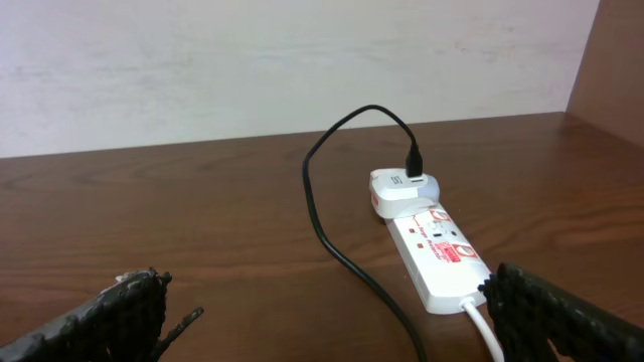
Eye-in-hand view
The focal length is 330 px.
* **fingertips → the adapter seen at (404, 189):** 265 mm
* **the socket seen at (438, 250) along-axis distance ahead of gripper:** 180 mm
* **lateral correction for the socket seen at (438, 250):** right
